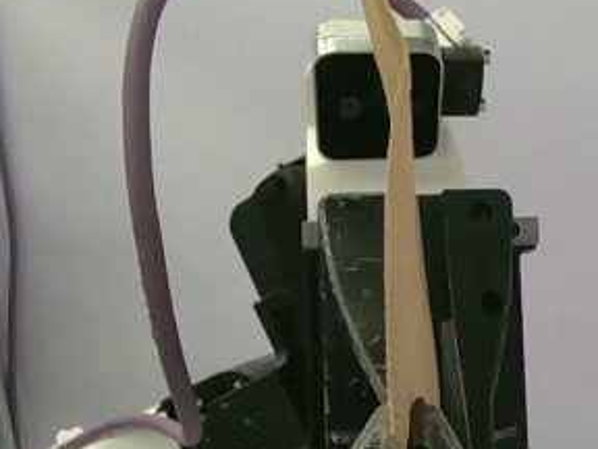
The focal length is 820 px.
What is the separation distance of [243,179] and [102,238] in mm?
143

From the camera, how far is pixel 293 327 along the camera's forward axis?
14.59 inches

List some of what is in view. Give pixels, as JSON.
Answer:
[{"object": "filter", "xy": [391, 181]}]

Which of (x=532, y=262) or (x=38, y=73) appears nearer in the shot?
(x=532, y=262)

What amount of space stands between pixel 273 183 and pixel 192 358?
0.45 meters

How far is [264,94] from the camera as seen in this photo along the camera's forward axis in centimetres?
75.3

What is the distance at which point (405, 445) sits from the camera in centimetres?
11.7

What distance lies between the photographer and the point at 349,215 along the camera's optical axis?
10.25 inches

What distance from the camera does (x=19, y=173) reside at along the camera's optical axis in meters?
0.80

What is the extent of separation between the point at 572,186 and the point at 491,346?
0.51 metres

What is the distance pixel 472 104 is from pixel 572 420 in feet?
1.69

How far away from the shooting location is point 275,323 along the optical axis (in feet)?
1.20

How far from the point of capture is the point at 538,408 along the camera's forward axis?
2.330 ft

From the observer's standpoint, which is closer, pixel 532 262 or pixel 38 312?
pixel 532 262

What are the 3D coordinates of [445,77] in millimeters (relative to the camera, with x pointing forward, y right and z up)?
(274, 49, 49)

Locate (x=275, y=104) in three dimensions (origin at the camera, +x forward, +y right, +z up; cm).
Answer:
(75.2, -1.8, 10.4)

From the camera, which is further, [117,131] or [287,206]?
[117,131]

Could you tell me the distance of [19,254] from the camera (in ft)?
2.63
